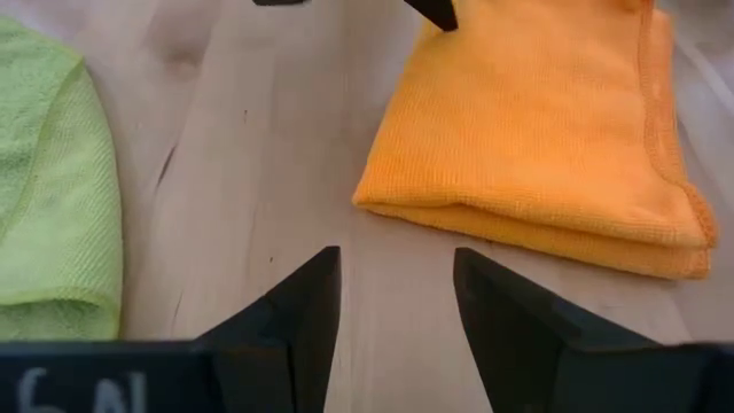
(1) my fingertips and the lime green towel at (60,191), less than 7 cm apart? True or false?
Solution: False.
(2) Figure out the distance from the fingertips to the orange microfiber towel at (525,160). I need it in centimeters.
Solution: 10.7
